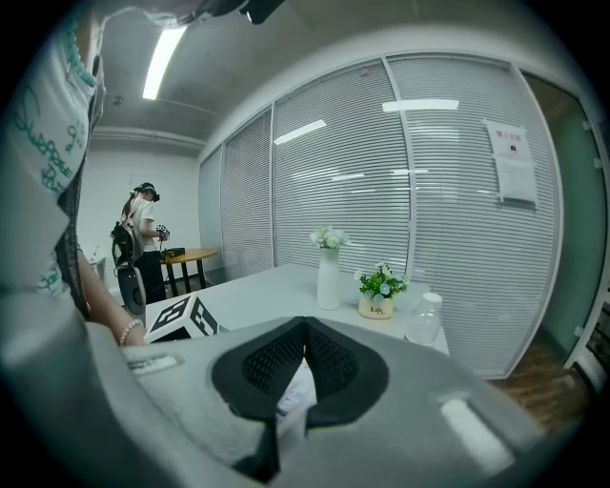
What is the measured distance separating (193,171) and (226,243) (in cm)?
201.3

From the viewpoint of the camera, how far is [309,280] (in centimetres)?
83.8

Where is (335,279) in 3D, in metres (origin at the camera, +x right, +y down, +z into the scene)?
(0.112, 0.129, 0.519)

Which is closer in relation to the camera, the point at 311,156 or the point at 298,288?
the point at 298,288

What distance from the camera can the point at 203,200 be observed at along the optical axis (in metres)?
2.320

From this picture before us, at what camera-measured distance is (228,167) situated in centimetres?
173.5

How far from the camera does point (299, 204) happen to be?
1.145 metres

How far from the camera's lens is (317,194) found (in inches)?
41.22

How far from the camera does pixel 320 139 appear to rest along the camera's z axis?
38.09 inches

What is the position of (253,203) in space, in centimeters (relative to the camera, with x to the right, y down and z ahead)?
(-57.1, -45.3, 147.6)

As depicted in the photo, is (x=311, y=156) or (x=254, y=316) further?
(x=311, y=156)

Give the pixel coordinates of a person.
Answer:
[142, 238]

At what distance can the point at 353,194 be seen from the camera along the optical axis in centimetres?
90.2

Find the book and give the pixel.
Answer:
[298,393]

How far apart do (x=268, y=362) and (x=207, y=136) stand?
11.794 feet

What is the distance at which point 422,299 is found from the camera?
8.67 inches

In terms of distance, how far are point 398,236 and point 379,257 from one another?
0.578ft

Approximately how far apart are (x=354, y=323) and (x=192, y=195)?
3.429 meters

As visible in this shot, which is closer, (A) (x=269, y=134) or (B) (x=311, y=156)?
(B) (x=311, y=156)
